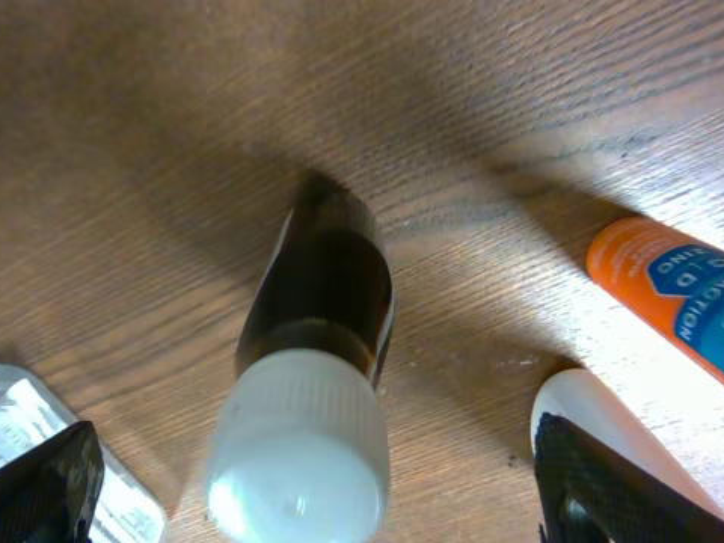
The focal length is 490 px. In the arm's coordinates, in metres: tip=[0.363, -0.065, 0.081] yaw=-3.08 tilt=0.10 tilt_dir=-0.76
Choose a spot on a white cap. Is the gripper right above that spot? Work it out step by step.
White cap: at (297, 489)
Going straight down, the gripper lands at: (297, 449)
Gap right in the image ~ 0.002 m
Gap up in the image ~ 0.011 m (measured parallel to the ground, though from here the point appears below the landing spot)
Image right, in the arm's axes = (cos(yaw), sin(yaw)) = (cos(-3.08), sin(-3.08)) = (-0.998, -0.062)
Image up, in the arm's axes = (-sin(yaw), cos(yaw)) = (0.062, -0.998)
Move = gap right * image right + gap up * image up = 0.002 * (-0.998, -0.062) + 0.011 * (0.062, -0.998) = (-0.001, -0.011) m
New position = tip + move = (0.363, -0.065) + (-0.001, -0.011) = (0.362, -0.076) m
Length of the move = sqrt((-0.001)**2 + (-0.011)**2) = 0.011 m
Lined up (within 0.02 m)? 0.011 < 0.02, so yes
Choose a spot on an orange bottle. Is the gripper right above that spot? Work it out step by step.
Orange bottle: at (706, 296)
Going straight down, the gripper lands at: (297, 449)
Gap right in the image ~ 0.096 m
Gap up in the image ~ 0.019 m
Image right, in the arm's axes = (cos(yaw), sin(yaw)) = (cos(-3.08), sin(-3.08)) = (-0.998, -0.062)
Image up, in the arm's axes = (-sin(yaw), cos(yaw)) = (0.062, -0.998)
Move = gap right * image right + gap up * image up = 0.096 * (-0.998, -0.062) + 0.019 * (0.062, -0.998) = (-0.095, -0.025) m
New position = tip + move = (0.363, -0.065) + (-0.095, -0.025) = (0.268, -0.090) m
Length of the move = sqrt((-0.095)**2 + (-0.025)**2) = 0.098 m
Lined up (within 0.02 m)? 0.098 >= 0.02, so no
